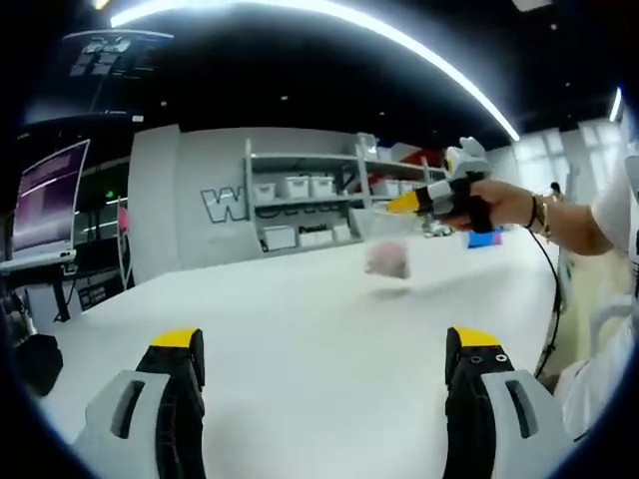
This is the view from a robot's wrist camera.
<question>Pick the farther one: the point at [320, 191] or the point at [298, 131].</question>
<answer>point at [298, 131]</answer>
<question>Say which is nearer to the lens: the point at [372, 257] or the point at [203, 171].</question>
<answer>point at [372, 257]</answer>
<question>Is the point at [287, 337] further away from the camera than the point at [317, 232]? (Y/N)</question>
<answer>N.</answer>
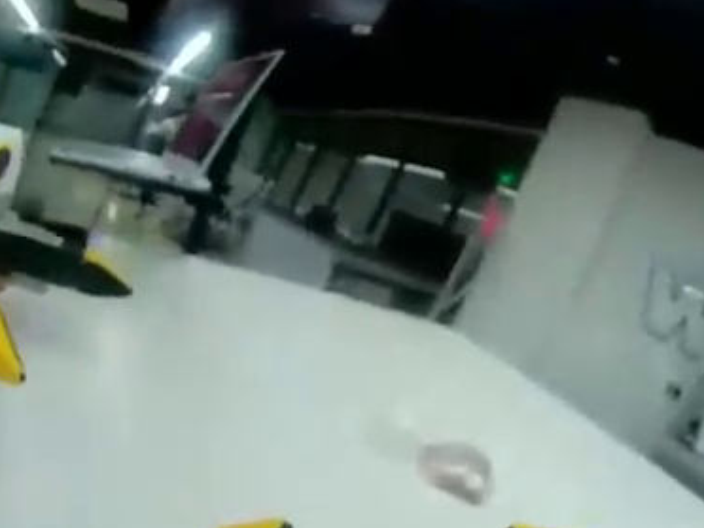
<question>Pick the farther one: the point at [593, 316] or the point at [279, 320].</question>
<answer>point at [593, 316]</answer>
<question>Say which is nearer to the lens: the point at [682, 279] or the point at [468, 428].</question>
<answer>point at [468, 428]</answer>
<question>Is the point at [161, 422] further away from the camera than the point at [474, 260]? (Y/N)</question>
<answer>N.</answer>
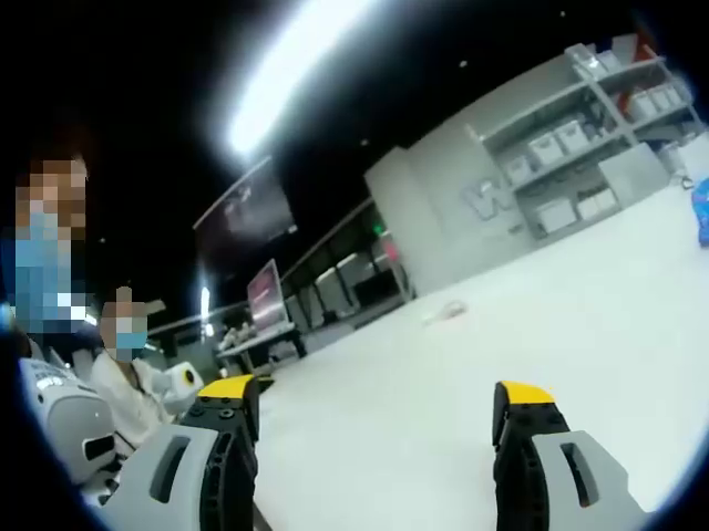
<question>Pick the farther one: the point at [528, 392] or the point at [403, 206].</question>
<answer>point at [403, 206]</answer>
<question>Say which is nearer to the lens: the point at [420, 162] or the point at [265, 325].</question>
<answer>point at [265, 325]</answer>
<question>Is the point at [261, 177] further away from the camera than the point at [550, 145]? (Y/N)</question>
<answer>N.</answer>
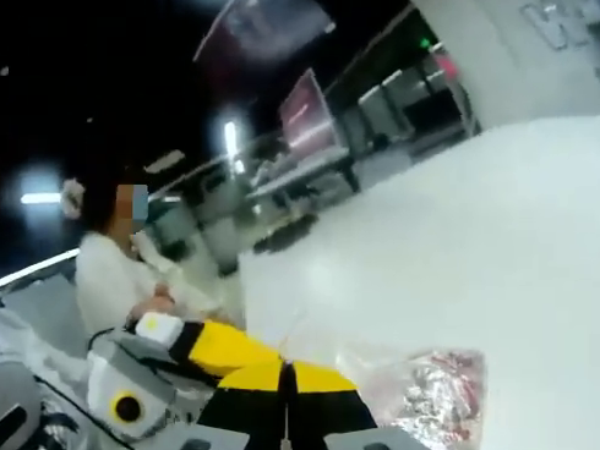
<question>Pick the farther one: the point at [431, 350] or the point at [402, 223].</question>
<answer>point at [402, 223]</answer>
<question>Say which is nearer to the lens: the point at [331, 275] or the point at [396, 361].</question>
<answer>point at [396, 361]</answer>
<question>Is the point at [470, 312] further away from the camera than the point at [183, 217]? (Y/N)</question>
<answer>N.</answer>
